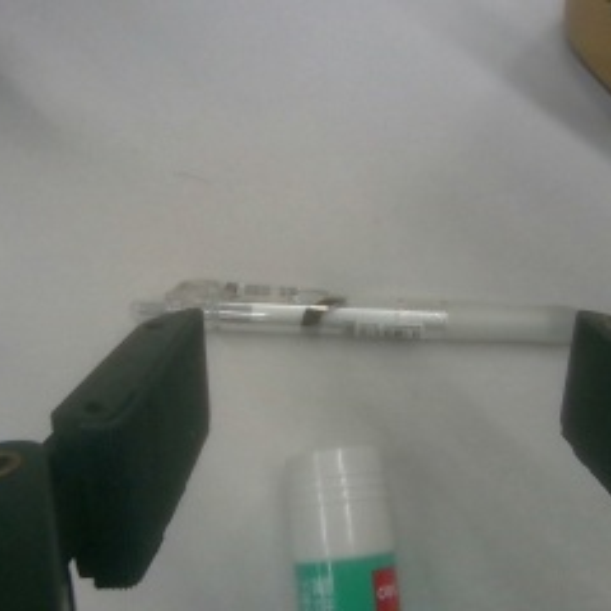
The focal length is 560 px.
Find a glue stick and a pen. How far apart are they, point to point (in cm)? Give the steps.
Glue stick: pixel (344, 535), depth ≈ 13.0 cm
Pen: pixel (357, 316), depth ≈ 16.7 cm
Gap in the image plane ≈ 5.1 cm
Depth gap = 16.7 - 13.0 = 3.7 cm
Distance = √(gap in the image plane² + depth gap²) = √(5.1² + 3.7²) = 6.3 cm
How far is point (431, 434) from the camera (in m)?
0.164
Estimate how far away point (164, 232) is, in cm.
19.0
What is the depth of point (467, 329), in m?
0.166
